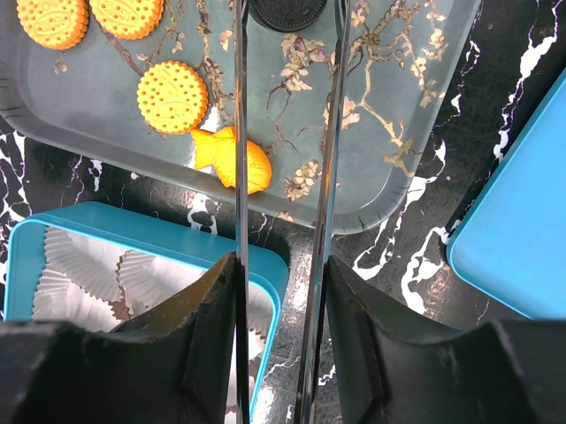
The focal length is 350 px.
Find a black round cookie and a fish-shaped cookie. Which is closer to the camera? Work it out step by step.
Black round cookie: pixel (278, 15), depth ≈ 20.8 cm
Fish-shaped cookie: pixel (215, 150), depth ≈ 23.5 cm
Comparison: 20.8 < 23.5
Closer to the camera: black round cookie
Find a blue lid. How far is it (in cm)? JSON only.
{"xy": [508, 245], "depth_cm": 24.3}
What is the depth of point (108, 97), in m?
0.249
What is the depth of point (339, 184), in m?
0.245
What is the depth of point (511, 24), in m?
0.217
